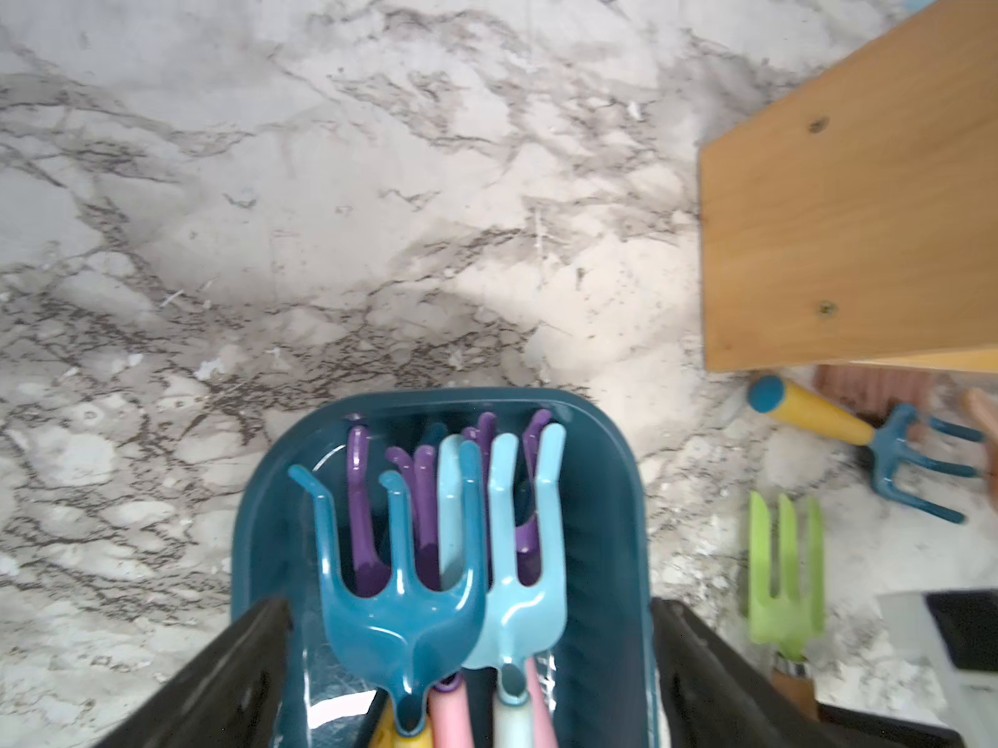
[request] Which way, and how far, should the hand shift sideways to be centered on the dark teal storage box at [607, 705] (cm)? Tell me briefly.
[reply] 6.8 centimeters to the right or so.
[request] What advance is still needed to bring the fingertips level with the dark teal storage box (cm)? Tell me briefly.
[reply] About 5.2 centimeters along the axis.
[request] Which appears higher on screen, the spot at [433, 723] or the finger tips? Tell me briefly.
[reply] The finger tips are higher in the shot.
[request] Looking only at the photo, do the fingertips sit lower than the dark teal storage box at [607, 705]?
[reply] No.
